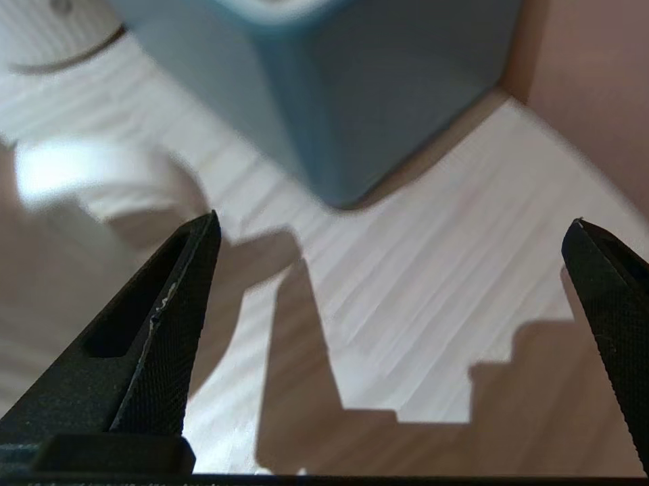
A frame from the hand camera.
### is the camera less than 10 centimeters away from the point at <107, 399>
yes

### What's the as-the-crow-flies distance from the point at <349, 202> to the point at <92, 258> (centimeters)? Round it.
roughly 9 centimeters

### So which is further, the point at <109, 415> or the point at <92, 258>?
The point at <92, 258> is more distant.

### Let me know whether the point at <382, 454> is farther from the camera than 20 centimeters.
no

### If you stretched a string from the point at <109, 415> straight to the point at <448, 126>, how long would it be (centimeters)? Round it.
Around 17 centimeters, point to point.

